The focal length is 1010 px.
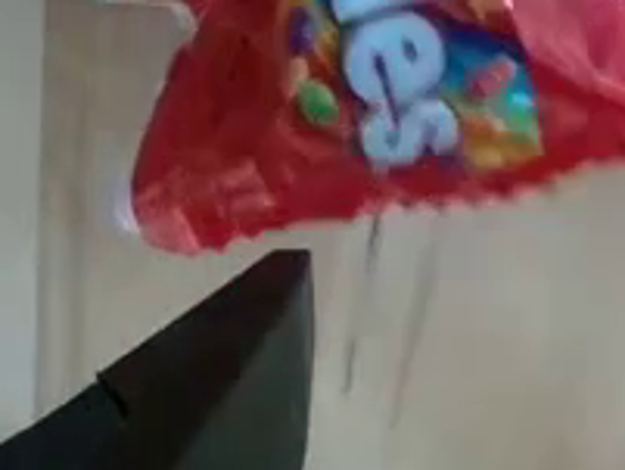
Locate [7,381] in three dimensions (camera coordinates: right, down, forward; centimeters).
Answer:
(-4.7, 2.2, 16.7)

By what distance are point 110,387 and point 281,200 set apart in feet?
0.141

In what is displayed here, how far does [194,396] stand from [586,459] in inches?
3.37

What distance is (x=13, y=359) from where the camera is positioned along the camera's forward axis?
0.540 feet

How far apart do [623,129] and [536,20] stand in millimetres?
16

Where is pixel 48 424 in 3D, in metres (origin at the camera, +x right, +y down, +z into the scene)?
(-0.018, 0.013, 0.073)

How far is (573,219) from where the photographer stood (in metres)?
0.128

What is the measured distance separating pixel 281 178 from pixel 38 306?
5.9 centimetres

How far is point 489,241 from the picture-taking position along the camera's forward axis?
132 mm

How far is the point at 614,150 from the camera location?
110mm

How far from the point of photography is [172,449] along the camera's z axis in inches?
2.71

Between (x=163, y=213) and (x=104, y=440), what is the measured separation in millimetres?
56

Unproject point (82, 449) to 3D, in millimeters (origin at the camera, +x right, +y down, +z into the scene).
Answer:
(-15, 14, 69)

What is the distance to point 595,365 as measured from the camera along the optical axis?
0.448 feet

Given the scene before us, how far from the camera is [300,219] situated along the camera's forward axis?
4.66 inches

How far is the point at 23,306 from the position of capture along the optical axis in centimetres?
15.9

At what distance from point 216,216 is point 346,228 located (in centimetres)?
2.3

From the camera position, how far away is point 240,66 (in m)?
0.115
